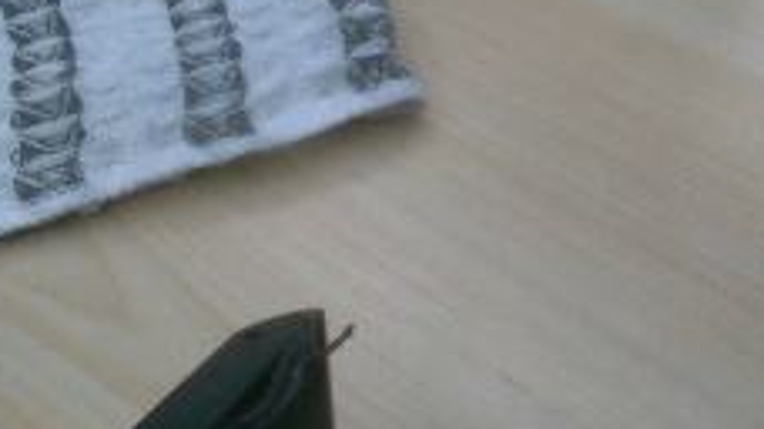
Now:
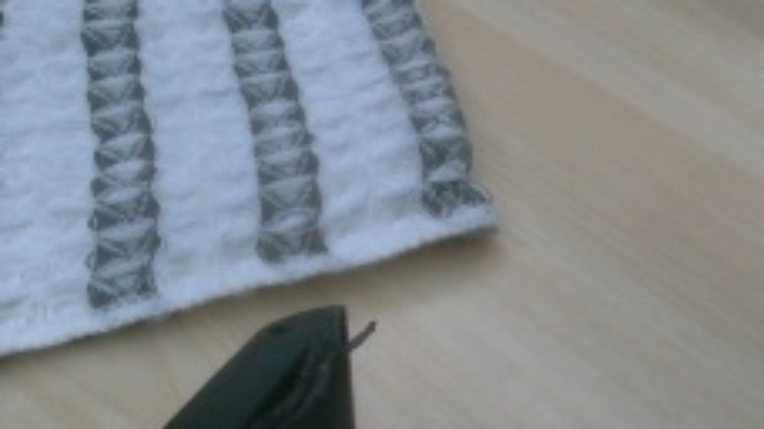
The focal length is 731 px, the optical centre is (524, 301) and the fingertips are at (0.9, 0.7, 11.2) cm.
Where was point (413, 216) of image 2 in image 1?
[339, 92]
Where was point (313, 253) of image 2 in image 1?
[240, 134]
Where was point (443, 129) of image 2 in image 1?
[364, 7]
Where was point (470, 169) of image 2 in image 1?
[393, 45]
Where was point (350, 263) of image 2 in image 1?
[278, 141]
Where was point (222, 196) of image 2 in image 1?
[146, 87]
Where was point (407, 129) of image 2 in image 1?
[327, 9]
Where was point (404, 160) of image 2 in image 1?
[326, 39]
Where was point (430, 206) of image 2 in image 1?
[355, 82]
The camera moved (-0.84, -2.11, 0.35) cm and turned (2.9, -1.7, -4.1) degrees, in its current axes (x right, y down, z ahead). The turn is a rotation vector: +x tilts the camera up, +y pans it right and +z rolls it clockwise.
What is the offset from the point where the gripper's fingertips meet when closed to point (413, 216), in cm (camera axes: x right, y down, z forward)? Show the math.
Match in image 1: (339, 92)
Lens distortion: small
Corrected for the turn = (339, 92) rotated by (-2.9, 1.7, 4.1) degrees = (378, 121)
Disparity in y = 121 - 216 = -95 px
Pixels from centre = 121 - 301 = -180 px
Depth = (focal length * move down - pixels from centre * move ahead) / disparity = (731 * (-2.11) - (-180) * 0.35) / (-95) = (-1542.41 - (-63)) / (-95) = -1479.41 / (-95) = 15.6 cm
Right of the camera = (x - centre x) * depth / focal length = (413 - 524) * 15.6 / 731 = -2.4 cm
Down from the camera = (y - centre y) * depth / focal length = (216 - 301) * 15.6 / 731 = -1.8 cm
Offset = (right, down, depth) - fingertips = (-2.4, -1.8, 15.6) - (0.9, 0.7, 11.2) = (-3.3, -2.5, 4.4) cm
Would the fingertips close on that exact spot? no
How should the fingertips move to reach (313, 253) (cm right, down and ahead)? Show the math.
Match in image 1: (240, 134)
Lens distortion: small
Corrected for the turn = (240, 134) rotated by (-2.9, 1.7, 4.1) degrees = (279, 155)
Disparity in y = 155 - 253 = -98 px
Pixels from centre = 155 - 301 = -146 px
Depth = (focal length * move down - pixels from centre * move ahead) / disparity = (731 * (-2.11) - (-146) * 0.35) / (-98) = (-1542.41 - (-51.1)) / (-98) = -1491.31 / (-98) = 15.2 cm
Right of the camera = (x - centre x) * depth / focal length = (313 - 524) * 15.2 / 731 = -4.4 cm
Down from the camera = (y - centre y) * depth / focal length = (253 - 301) * 15.2 / 731 = -1.0 cm
Offset = (right, down, depth) - fingertips = (-4.4, -1.0, 15.2) - (0.9, 0.7, 11.2) = (-5.3, -1.7, 4.0) cm
Would the fingertips close on that exact spot? no
